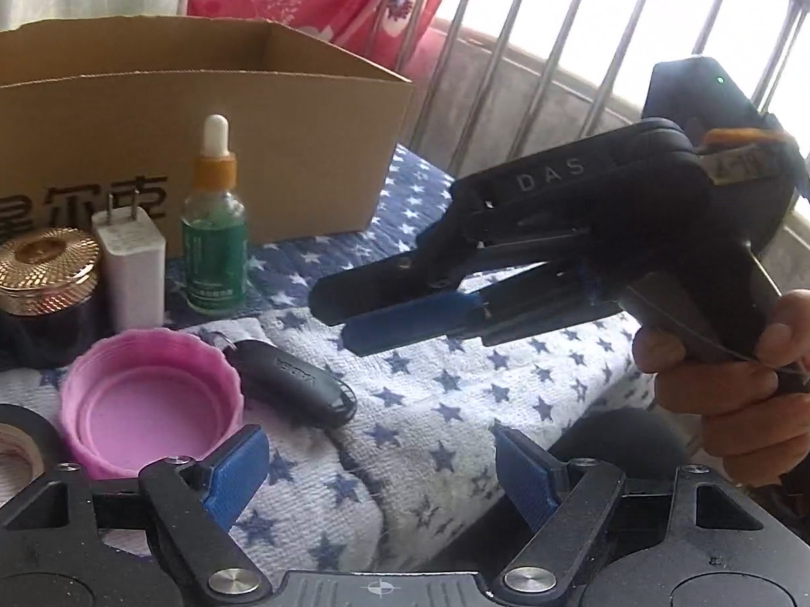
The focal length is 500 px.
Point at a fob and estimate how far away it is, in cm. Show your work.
Position in the image: (275, 378)
Endpoints: (277, 408), (300, 359)
Span in pixels = √((300 - 277)² + (408 - 359)²) = 54 px
Actual span ≈ 2.3 cm
Depth = focal length · actual span / span in pixels = 500 · 2.3 / 54 = 21.3 cm
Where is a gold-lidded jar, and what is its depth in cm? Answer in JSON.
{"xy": [42, 278], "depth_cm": 16.7}
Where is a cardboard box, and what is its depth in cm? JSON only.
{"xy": [72, 110], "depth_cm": 17.7}
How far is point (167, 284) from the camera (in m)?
0.253
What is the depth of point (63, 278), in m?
0.171
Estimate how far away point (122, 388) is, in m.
0.186
